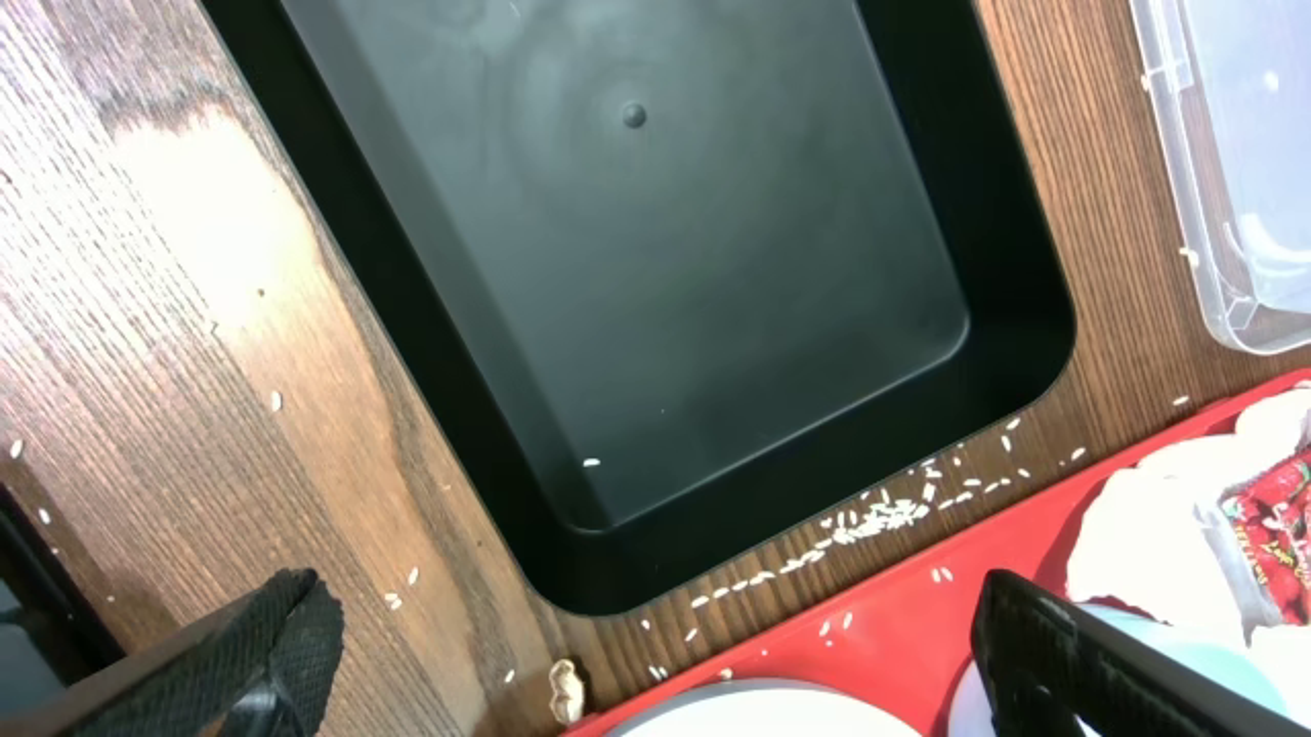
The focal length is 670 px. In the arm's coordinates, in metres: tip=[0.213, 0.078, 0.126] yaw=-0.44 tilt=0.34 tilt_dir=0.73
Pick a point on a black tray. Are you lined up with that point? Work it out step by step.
Black tray: at (685, 213)
Where the gripper would land: (597, 412)
Gap right in the picture ≈ 0.029 m
Gap up in the picture ≈ 0.067 m
Picture right, in the arm's axes = (cos(yaw), sin(yaw)) = (cos(-0.44), sin(-0.44)) = (0.905, -0.426)
Picture up, in the arm's axes = (-sin(yaw), cos(yaw)) = (0.426, 0.905)
Move = gap right × picture right + gap up × picture up = 0.029 × (0.905, -0.426) + 0.067 × (0.426, 0.905) = (0.055, 0.048) m
New position = tip + move = (0.213, 0.078) + (0.055, 0.048) = (0.268, 0.126) m
Length of the move = √(0.055² + 0.048²) = 0.073 m
Lined up (within 0.02 m)? 0.073 ≥ 0.02, so no
